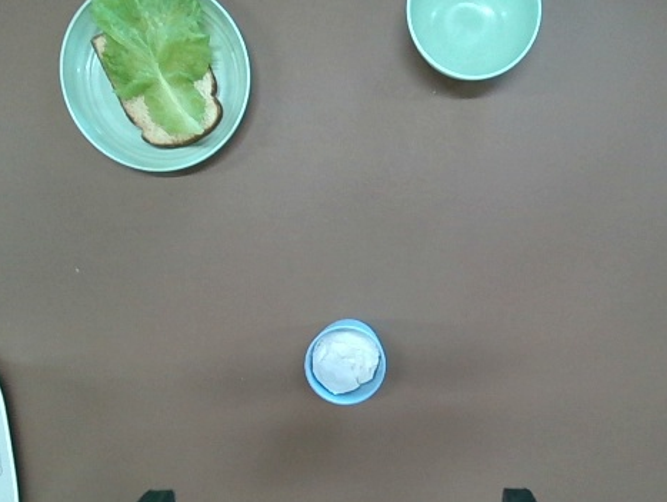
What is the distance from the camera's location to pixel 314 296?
2.081ft

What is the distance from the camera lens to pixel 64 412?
663mm

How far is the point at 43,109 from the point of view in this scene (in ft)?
2.116

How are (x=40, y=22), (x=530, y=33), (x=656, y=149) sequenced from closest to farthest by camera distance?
1. (x=530, y=33)
2. (x=656, y=149)
3. (x=40, y=22)

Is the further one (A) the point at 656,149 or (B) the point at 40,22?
(B) the point at 40,22

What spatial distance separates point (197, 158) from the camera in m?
0.612

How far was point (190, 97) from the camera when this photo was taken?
608 mm

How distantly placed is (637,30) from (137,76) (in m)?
0.537

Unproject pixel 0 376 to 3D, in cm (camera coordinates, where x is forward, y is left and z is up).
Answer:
(66.5, 38.8, -14.8)

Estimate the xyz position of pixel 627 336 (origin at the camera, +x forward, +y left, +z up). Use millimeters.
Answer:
(611, -342, -99)

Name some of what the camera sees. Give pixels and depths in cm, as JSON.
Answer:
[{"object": "mint-green bowl", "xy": [473, 10], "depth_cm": 58.8}]

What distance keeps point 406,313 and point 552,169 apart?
0.230 m

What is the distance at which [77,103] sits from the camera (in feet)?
2.036

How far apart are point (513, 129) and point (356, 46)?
0.637 ft

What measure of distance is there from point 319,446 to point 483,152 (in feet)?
1.274

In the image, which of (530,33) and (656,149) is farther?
(656,149)

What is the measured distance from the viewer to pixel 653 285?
1.988 feet

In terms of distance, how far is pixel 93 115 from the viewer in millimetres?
627
